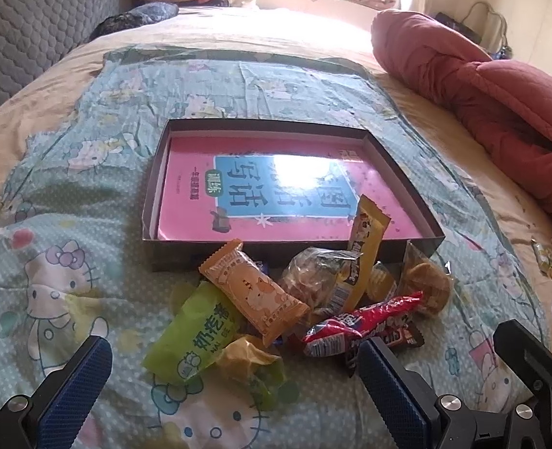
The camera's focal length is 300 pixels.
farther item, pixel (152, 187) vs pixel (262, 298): Pixel (152, 187).
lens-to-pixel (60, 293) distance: 19.0 cm.
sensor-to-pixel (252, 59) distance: 67.3 cm.
